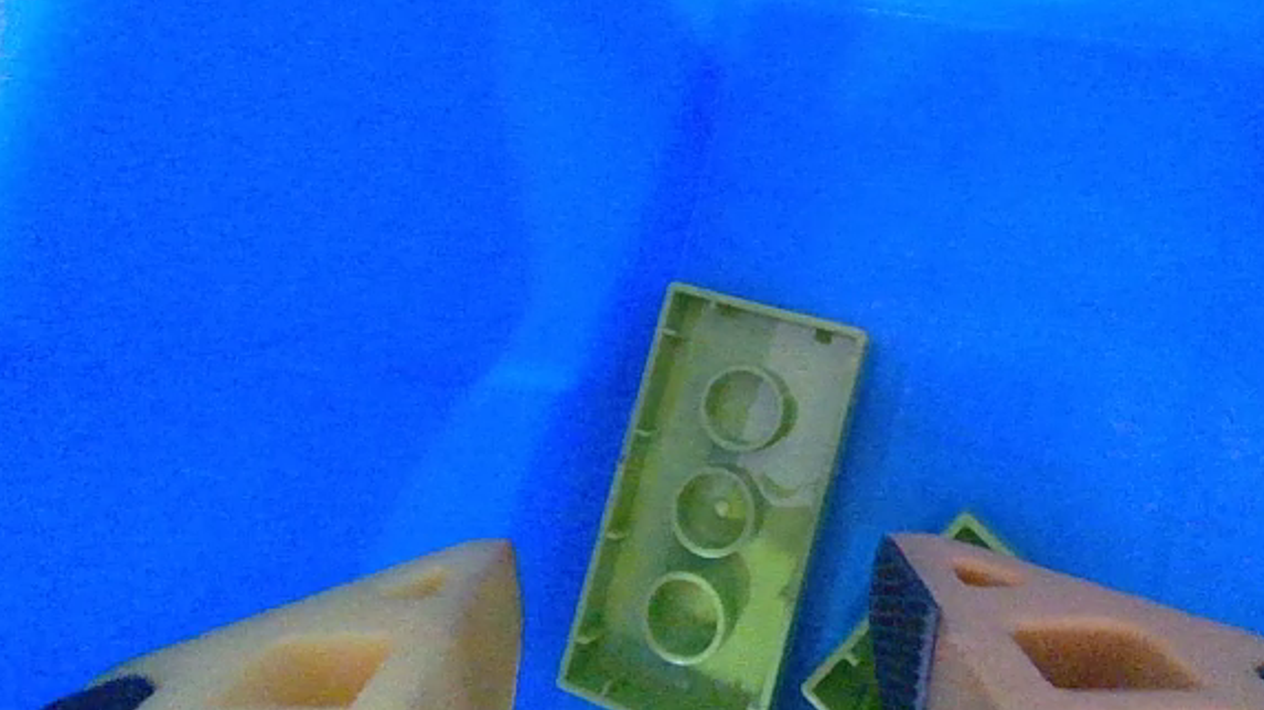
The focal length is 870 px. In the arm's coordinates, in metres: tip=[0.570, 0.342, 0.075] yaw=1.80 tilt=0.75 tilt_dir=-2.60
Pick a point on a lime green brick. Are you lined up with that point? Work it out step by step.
Lime green brick: pixel (718, 547)
Spot straight below the gripper: (771, 553)
Error right in the image: about -0.008 m
Error up in the image: about 0.002 m
Image right, in the arm's axes = (cos(yaw), sin(yaw)) = (cos(1.80), sin(1.80)) = (-0.227, 0.974)
Image up, in the arm's axes = (-sin(yaw), cos(yaw)) = (-0.974, -0.227)
Move = error right * image right + error up * image up = -0.008 * (-0.227, 0.974) + 0.002 * (-0.974, -0.227) = (0.000, -0.008) m
Target = tip + move = (0.570, 0.342) + (0.000, -0.008) = (0.570, 0.334) m
Distance to move = sqrt(0.000^2 + (-0.008)^2) = 0.008 m
Lined up (within 0.02 m)? 0.008 < 0.02, so yes
